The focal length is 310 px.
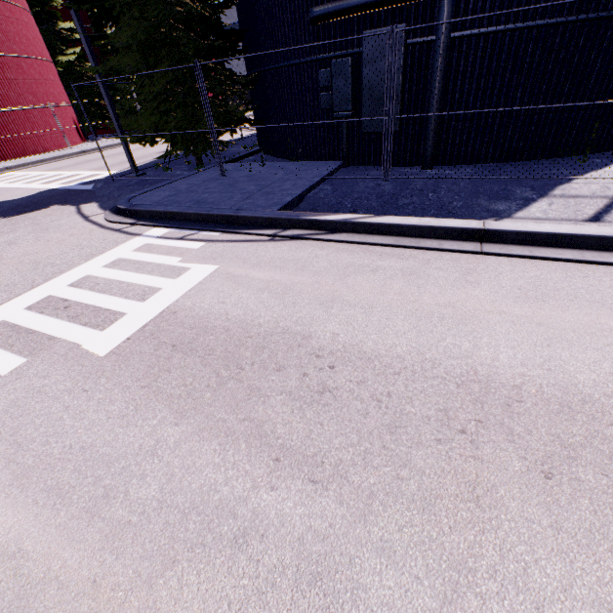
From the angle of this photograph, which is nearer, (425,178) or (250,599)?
(250,599)

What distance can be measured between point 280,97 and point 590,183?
9.57m

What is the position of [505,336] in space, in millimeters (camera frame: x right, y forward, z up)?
(2156, 3407, -322)

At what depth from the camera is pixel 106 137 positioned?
11.1m

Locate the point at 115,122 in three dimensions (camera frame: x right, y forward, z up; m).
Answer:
(-7.06, 11.50, 6.81)

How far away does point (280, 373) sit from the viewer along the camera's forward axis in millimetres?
3266

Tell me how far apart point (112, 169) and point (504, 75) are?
1635cm

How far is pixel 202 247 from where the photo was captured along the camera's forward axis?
622cm

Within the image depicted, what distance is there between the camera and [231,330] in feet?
12.9

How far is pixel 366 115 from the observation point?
9073 millimetres

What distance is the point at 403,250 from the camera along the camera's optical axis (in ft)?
17.4

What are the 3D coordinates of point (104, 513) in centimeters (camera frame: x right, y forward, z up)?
(-148, 229, -153)

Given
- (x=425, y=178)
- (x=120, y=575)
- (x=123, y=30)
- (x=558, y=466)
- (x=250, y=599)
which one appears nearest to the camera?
(x=250, y=599)

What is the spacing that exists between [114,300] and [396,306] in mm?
4219

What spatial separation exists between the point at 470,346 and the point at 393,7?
899 cm

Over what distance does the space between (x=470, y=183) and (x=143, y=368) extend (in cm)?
795

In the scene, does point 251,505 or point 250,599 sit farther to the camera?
point 251,505

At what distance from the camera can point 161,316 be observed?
433 cm

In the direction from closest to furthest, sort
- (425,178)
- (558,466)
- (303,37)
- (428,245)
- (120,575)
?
(120,575) → (558,466) → (428,245) → (425,178) → (303,37)

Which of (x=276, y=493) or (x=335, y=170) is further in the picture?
(x=335, y=170)

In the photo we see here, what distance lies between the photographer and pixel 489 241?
5.11m

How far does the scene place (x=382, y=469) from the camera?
7.79ft

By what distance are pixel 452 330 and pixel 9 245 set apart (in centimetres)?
974
